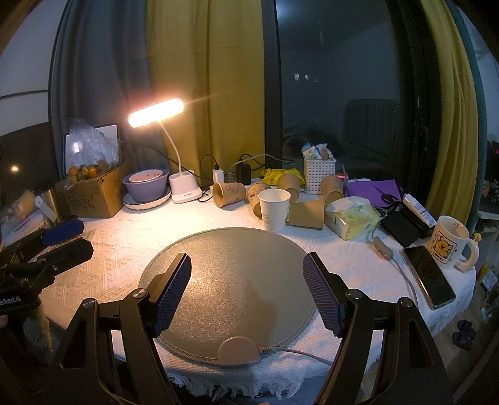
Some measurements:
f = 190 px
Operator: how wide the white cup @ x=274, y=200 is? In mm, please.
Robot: approximately 59 mm
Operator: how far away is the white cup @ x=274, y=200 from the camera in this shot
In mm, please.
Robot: approximately 427 mm
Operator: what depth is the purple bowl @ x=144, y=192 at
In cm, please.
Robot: approximately 53.2 cm
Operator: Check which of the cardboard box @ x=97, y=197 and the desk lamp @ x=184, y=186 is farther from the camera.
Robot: the desk lamp
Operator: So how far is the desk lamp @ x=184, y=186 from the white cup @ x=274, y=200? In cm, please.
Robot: approximately 33.2 cm
